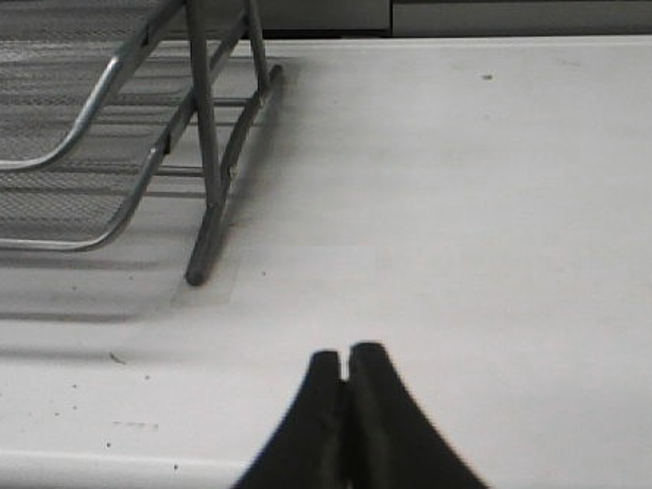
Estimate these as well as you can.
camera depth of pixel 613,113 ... 52.3 centimetres
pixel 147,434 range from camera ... 31.8 centimetres
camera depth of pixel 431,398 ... 32.2 centimetres
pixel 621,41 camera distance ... 62.7 centimetres
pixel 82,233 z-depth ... 36.8 centimetres
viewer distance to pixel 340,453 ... 8.4 centimetres
